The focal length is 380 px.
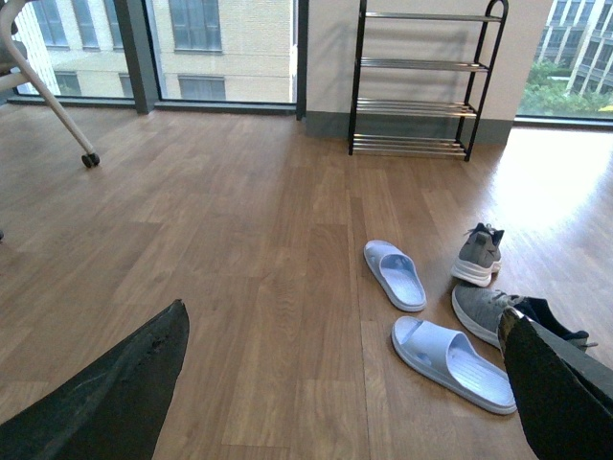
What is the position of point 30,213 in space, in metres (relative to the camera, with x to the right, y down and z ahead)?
(-0.854, -0.069, 1.172)

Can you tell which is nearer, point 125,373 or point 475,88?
point 125,373

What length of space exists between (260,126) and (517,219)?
4.226 ft

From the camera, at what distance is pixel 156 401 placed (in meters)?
0.084

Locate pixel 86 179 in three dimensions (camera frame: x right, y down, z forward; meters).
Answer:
(-0.803, -0.204, 1.389)

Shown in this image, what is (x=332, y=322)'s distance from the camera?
2.577 feet

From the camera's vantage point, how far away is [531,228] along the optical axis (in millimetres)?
1122

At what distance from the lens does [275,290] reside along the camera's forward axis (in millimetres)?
874

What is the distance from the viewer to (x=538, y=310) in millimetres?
759

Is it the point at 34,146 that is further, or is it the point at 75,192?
the point at 34,146

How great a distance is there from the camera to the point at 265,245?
3.357 feet

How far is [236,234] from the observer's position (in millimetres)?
1073

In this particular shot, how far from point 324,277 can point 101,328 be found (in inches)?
19.21

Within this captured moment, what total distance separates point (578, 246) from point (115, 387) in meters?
1.249

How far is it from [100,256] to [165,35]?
4.934 feet

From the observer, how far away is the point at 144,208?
119.9cm

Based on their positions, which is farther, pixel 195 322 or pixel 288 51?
pixel 288 51

